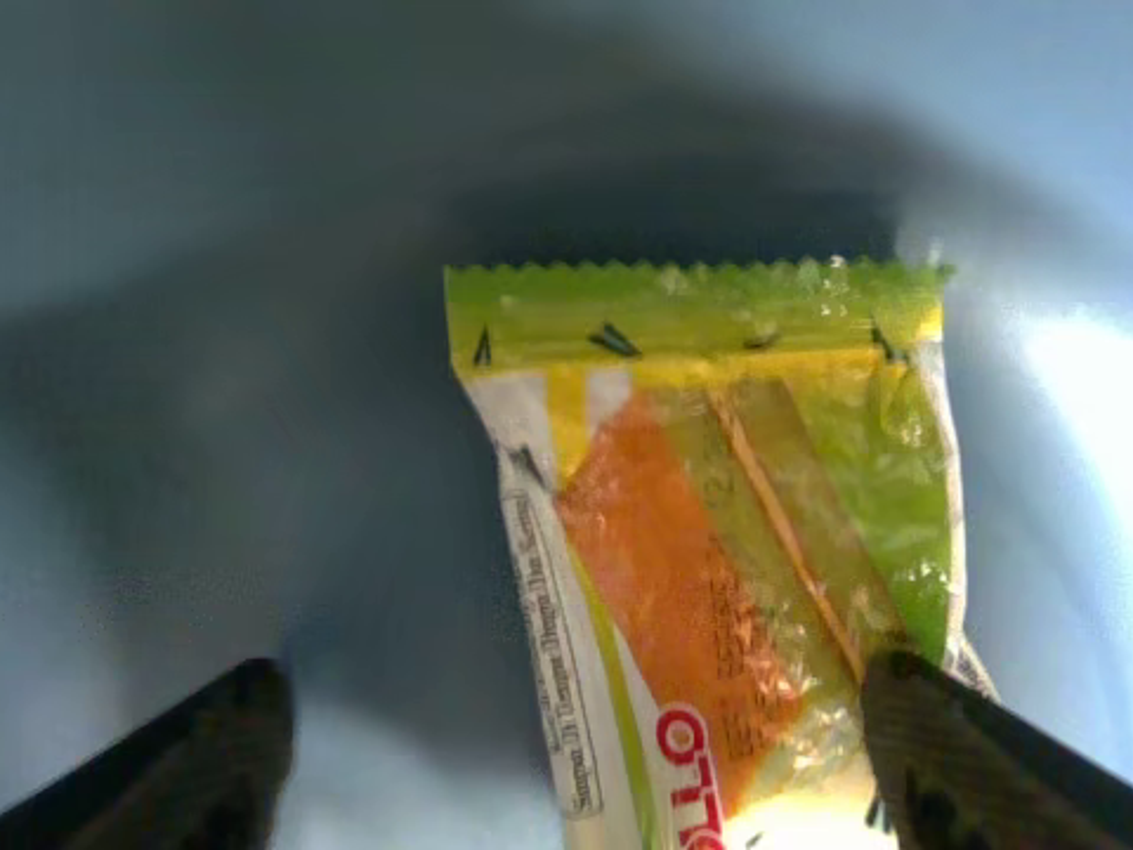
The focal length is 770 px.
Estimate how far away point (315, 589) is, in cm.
9.9
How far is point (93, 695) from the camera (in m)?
0.099
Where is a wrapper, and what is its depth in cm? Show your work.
Position in the image: (711, 402)
Endpoints: (516, 566), (961, 541)
Size in the image = √((961 - 516)² + (566 - 541)²) = 446 px
True size ≈ 5.1 cm
Depth = focal length × true size / size in the image = 770 × 5.1 / 446 = 8.8 cm
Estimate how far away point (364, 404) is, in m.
0.097
